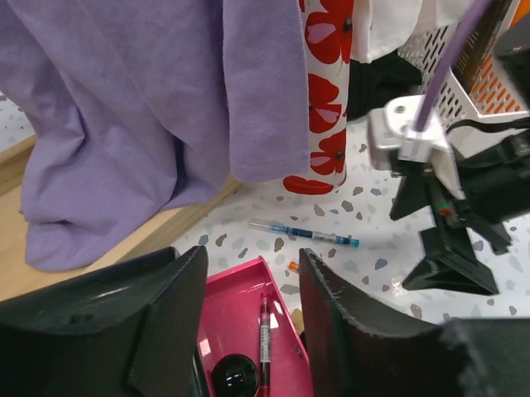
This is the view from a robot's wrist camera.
1. fingertips to the tray at column 228, row 328, forward component along the tool axis only?
A) 0.014 m
B) 0.025 m
B
2. Which of the red pen at column 266, row 309 and the blue pen at column 258, row 223 is closer to the fingertips?
A) the red pen
B) the blue pen
A
3. Side offset from my fingertips to the tray at column 228, row 328?
A) 0.028 m right
B) 0.028 m left
B
